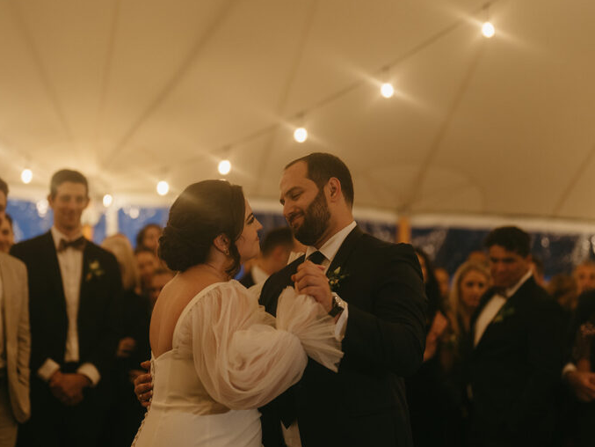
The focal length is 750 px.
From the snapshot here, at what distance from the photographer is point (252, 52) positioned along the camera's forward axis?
242 inches

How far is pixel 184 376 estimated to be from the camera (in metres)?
1.96

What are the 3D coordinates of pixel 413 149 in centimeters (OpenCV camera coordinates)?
(111, -71, 718)

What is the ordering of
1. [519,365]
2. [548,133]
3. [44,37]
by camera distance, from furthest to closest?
[548,133]
[44,37]
[519,365]

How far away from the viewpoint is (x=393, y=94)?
21.9 feet

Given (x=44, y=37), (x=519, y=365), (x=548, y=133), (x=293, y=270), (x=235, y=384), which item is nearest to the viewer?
(x=235, y=384)

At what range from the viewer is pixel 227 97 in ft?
21.3

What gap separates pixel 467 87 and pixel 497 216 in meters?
1.53

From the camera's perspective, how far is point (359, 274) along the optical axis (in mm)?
2187

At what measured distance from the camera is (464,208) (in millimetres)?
7585

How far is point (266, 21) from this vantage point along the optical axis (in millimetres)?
5940

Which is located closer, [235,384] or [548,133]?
[235,384]

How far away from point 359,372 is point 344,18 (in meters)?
4.35

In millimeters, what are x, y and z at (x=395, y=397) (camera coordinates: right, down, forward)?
(287, 506, 2181)

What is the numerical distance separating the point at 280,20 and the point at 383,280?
13.8 feet

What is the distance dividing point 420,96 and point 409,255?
15.5 ft

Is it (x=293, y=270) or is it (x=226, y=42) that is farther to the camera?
(x=226, y=42)

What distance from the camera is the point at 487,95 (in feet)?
22.1

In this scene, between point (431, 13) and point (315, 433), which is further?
point (431, 13)

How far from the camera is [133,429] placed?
13.7 ft

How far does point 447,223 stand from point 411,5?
2.53m

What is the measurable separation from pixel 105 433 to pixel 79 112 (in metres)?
3.13

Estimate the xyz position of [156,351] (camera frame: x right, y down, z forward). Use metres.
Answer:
(-0.39, 0.35, 2.06)
